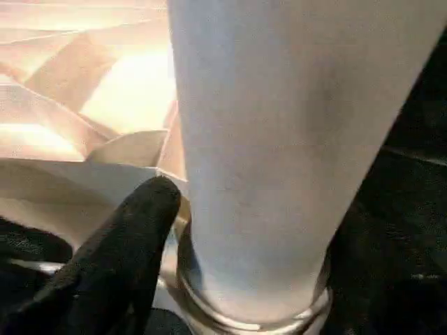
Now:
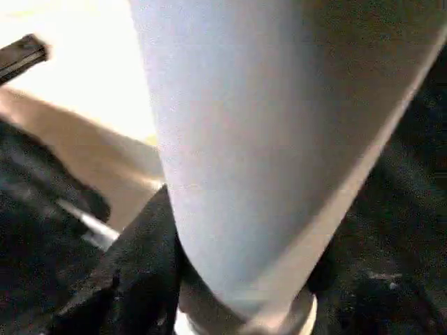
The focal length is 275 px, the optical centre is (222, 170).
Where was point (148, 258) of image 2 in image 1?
on the gripper
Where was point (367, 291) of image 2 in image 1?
on the gripper
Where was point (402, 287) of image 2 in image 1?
on the gripper
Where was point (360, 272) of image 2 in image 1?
on the gripper
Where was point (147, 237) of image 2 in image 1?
on the gripper
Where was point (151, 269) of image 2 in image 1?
on the gripper
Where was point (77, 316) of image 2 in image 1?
on the gripper
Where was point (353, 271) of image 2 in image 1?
on the gripper
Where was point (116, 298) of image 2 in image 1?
on the gripper
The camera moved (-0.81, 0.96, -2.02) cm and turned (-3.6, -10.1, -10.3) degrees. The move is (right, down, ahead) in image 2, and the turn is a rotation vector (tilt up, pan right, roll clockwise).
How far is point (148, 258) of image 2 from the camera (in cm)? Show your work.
Same point in image 1: it moves with the camera, so can't triangulate
Depth by eye ≈ 6.6 cm
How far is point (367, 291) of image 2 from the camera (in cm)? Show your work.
Same point in image 1: it moves with the camera, so can't triangulate
Depth by eye ≈ 6.2 cm
